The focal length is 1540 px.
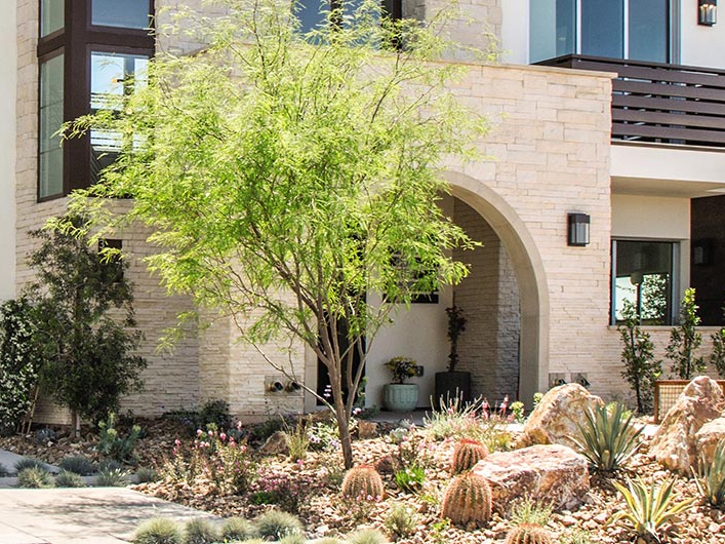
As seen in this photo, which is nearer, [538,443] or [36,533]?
[36,533]

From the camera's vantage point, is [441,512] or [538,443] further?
[538,443]

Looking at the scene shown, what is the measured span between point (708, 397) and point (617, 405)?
903 millimetres

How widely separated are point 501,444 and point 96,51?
6187mm

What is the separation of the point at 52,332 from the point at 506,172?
206 inches

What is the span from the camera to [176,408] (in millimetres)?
16226

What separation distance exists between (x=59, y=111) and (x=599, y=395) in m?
6.82

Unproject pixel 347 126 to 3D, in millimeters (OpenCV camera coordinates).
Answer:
(-120, -1089, 11630)

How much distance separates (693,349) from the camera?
18036 millimetres

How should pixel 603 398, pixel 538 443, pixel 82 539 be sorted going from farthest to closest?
pixel 603 398, pixel 538 443, pixel 82 539

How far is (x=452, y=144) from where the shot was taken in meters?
12.5

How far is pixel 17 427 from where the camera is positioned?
1570 cm

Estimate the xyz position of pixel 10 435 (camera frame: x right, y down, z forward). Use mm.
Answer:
(-3614, 1689, 15596)

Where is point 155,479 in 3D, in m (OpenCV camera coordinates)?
(-1.66, 1.67, 12.27)

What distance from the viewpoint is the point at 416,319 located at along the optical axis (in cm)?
1994

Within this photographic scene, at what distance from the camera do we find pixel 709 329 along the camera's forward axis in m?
18.3

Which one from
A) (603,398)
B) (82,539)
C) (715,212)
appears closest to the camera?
(82,539)

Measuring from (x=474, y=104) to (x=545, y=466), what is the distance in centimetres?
679

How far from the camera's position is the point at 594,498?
10705 millimetres

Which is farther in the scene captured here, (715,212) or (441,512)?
(715,212)

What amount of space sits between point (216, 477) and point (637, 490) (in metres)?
3.00

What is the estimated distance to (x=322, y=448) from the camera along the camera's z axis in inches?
533

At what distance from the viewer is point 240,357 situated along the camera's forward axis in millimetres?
15760
